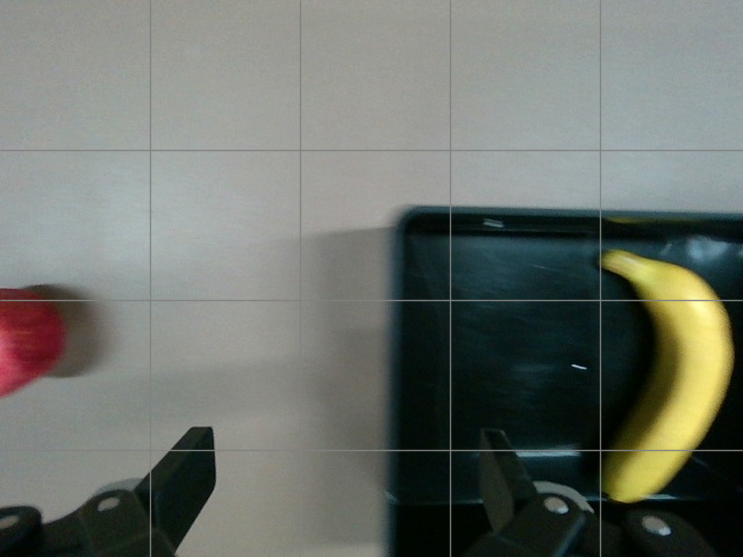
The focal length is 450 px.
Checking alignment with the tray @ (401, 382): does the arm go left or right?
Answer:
Right.
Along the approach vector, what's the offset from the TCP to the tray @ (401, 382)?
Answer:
7.0 in.
